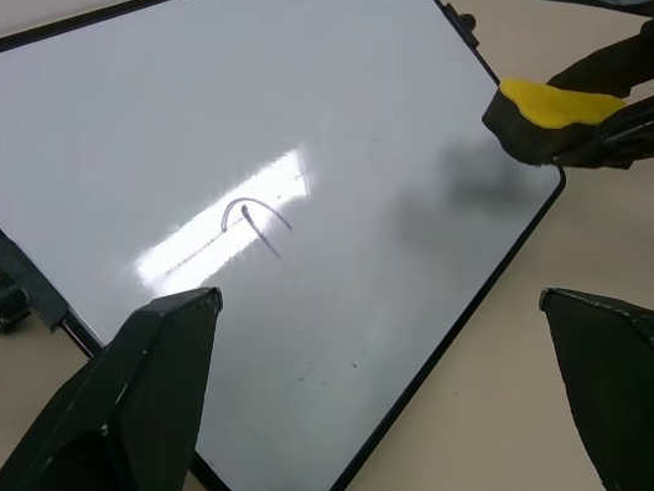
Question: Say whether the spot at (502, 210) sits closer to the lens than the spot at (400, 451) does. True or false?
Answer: False.

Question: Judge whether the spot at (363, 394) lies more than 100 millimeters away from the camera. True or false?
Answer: True.

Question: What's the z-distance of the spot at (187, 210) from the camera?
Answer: 184 millimeters.

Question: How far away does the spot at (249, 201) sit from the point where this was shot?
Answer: 198 millimeters.

